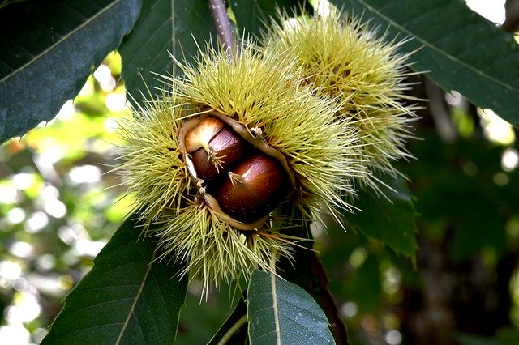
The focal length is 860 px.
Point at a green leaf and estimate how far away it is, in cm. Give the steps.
Pixel: (388, 217)
Opposite edges: (365, 191), (414, 254)
Apparent size = sqrt((414 - 365)^2 + (254 - 191)^2) = 80 px
Real size: about 3.9 cm
Distance from the camera = focal length * real size / apparent size = 860 * 3.9 / 80 = 41.9 cm
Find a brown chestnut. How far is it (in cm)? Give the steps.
Pixel: (253, 189)
Opposite edges: (225, 212), (279, 164)
Apparent size = sqrt((279 - 225)^2 + (212 - 164)^2) = 72 px
Real size: about 2.6 cm
Distance from the camera = focal length * real size / apparent size = 860 * 2.6 / 72 = 31.1 cm
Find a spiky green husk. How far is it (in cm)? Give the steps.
Pixel: (265, 118)
Opposite edges: (148, 223), (328, 99)
Apparent size = sqrt((328 - 148)^2 + (223 - 99)^2) = 219 px
Real size: about 7.9 cm
Distance from the camera = focal length * real size / apparent size = 860 * 7.9 / 219 = 31.0 cm
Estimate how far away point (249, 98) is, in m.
0.306
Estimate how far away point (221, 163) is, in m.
0.306
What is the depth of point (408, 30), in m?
0.391
